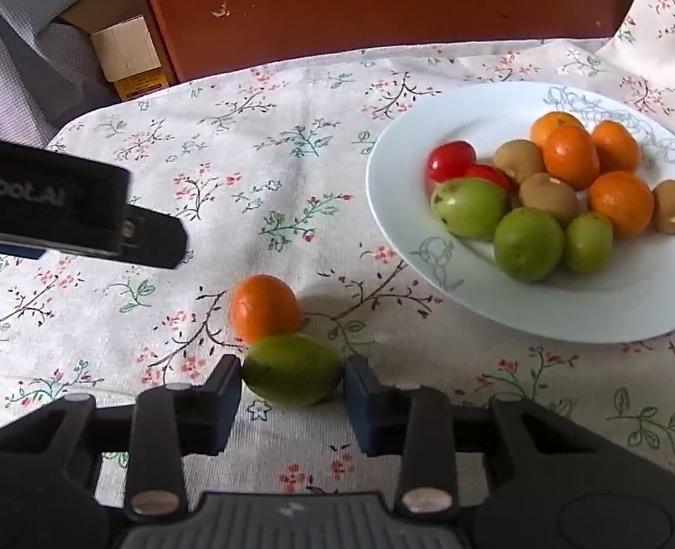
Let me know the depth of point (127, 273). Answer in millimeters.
Approximately 239 mm.
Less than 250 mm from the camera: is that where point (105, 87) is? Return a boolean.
False
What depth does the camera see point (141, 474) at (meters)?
Approximately 0.063 m.
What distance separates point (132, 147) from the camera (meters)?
Approximately 0.341 m.
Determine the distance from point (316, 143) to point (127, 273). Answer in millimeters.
Approximately 145 mm.
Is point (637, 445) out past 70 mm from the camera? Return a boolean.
True
